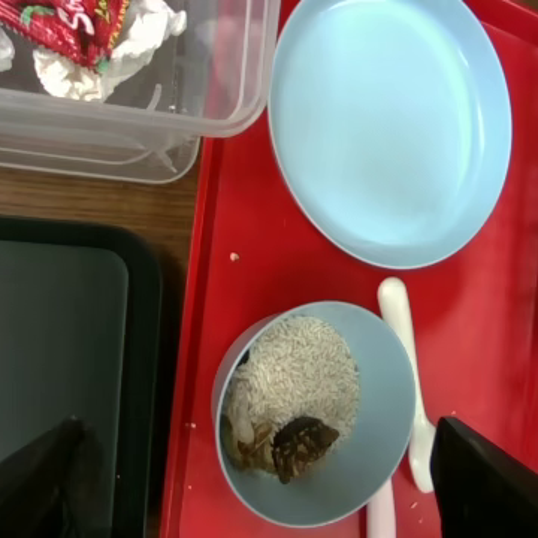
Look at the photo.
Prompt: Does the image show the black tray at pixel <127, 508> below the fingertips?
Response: yes

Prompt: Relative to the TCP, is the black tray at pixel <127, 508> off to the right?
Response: no

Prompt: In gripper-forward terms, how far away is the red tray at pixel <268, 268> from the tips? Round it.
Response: 19 centimeters

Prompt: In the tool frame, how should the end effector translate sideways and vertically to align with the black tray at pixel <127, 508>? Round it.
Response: left by 7 centimeters, down by 15 centimeters

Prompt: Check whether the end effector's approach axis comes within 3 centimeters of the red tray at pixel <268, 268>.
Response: no

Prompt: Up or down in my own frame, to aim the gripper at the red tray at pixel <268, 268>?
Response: down

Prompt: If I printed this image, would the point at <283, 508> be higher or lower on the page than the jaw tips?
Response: lower

